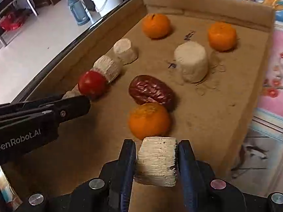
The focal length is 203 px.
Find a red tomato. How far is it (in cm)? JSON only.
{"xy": [92, 84], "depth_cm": 20.2}
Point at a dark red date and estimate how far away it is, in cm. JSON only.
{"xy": [152, 93], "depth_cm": 17.4}
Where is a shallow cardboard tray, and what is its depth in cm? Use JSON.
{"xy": [253, 76], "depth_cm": 18.3}
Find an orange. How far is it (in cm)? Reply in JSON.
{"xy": [149, 121], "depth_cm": 15.3}
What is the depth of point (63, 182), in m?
0.162
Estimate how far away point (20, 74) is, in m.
1.856
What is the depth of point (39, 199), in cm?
6.3
